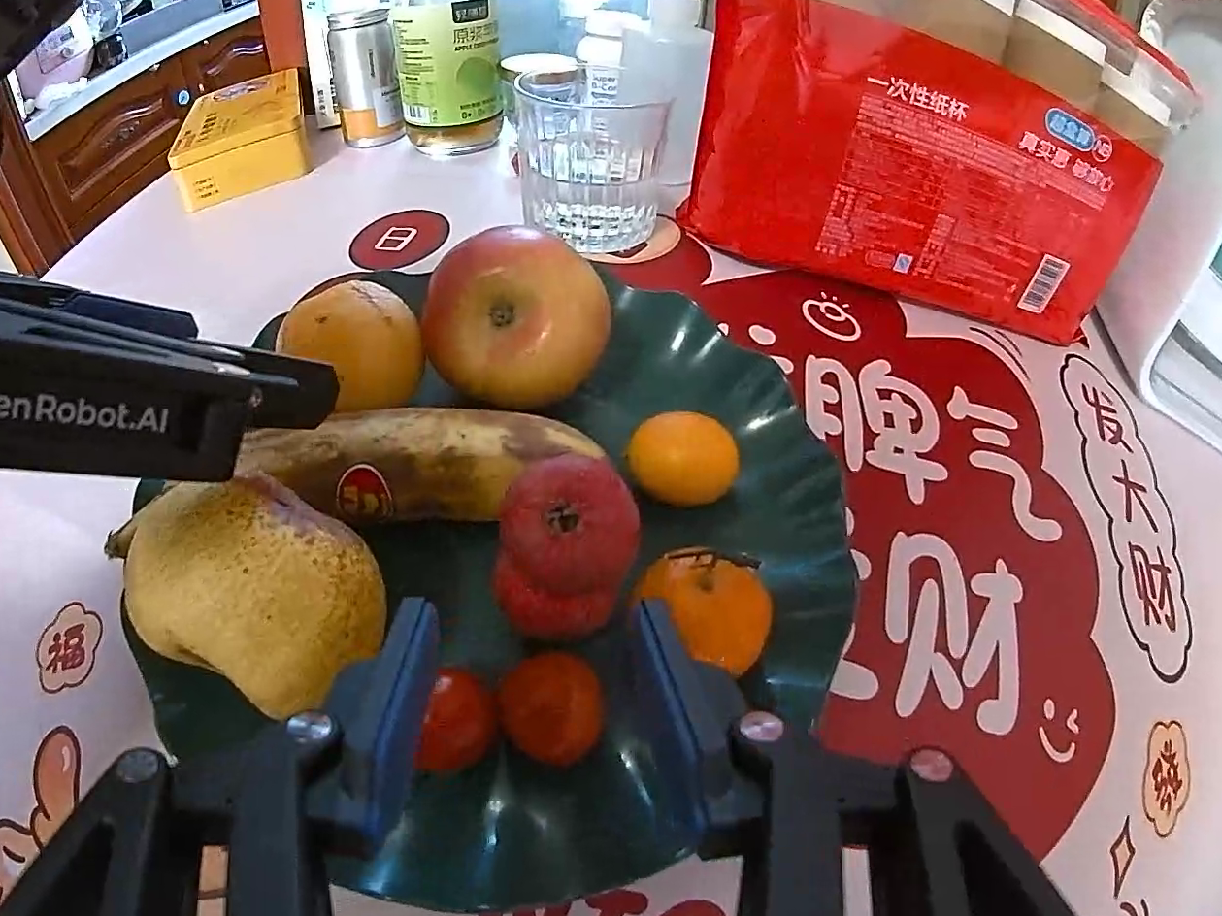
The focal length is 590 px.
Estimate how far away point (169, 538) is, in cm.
12.0
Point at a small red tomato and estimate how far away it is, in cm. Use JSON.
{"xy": [462, 717], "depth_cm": 13.8}
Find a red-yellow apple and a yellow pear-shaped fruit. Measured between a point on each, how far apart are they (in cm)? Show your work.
Red-yellow apple: pixel (516, 314), depth ≈ 18.8 cm
Yellow pear-shaped fruit: pixel (251, 586), depth ≈ 11.7 cm
Gap in the image plane ≈ 9.3 cm
Depth gap = 18.8 - 11.7 = 7.1 cm
Total distance = sqrt(gap in the image plane^2 + depth gap^2) = sqrt(9.3^2 + 7.1^2) = 11.7 cm
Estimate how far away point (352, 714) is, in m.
0.084
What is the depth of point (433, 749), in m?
0.135
